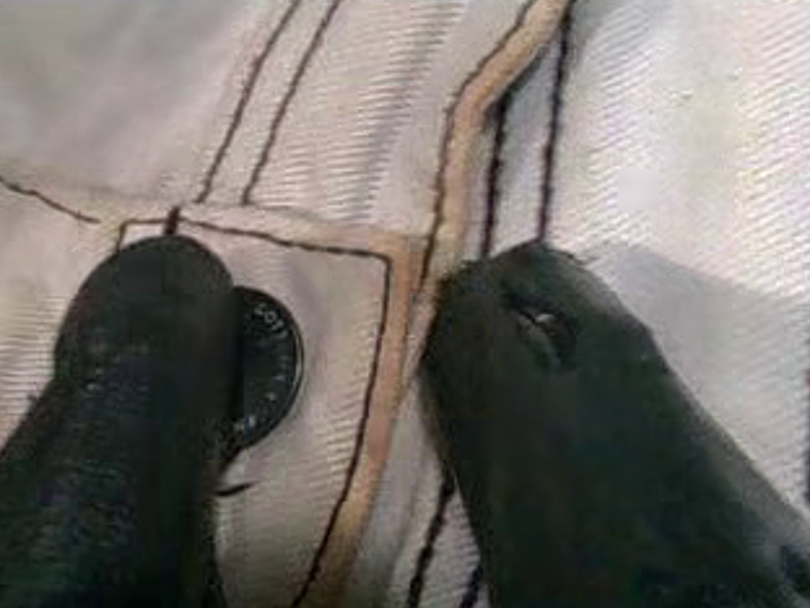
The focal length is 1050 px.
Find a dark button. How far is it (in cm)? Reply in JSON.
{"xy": [271, 339], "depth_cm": 10.2}
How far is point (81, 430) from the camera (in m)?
0.071
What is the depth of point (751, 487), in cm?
6.7
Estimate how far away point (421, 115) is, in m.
0.111
